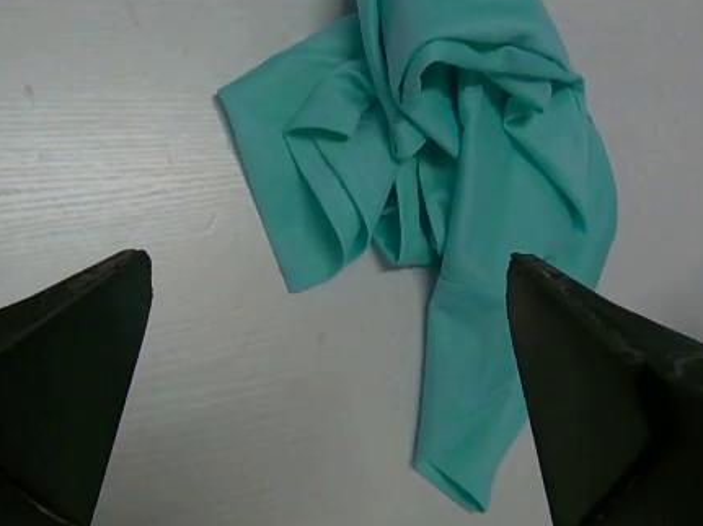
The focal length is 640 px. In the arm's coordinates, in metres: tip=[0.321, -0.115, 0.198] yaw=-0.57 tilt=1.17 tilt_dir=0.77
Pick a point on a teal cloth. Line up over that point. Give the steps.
Teal cloth: at (423, 127)
Where the gripper would land: (162, 306)
Gap right in the picture: about 0.120 m
Gap up in the picture: about 0.094 m
Picture right, in the arm's axes = (cos(yaw), sin(yaw)) = (cos(-0.57), sin(-0.57)) = (0.842, -0.540)
Picture up, in the arm's axes = (-sin(yaw), cos(yaw)) = (0.540, 0.842)
Move = gap right * picture right + gap up * picture up = 0.120 * (0.842, -0.540) + 0.094 * (0.540, 0.842) = (0.152, 0.014) m
Goal = tip + move = (0.321, -0.115) + (0.152, 0.014) = (0.473, -0.101) m
Length of the move = sqrt(0.152^2 + 0.014^2) = 0.153 m
Lined up before the move (within 0.02 m)? 0.153 >= 0.02, so no
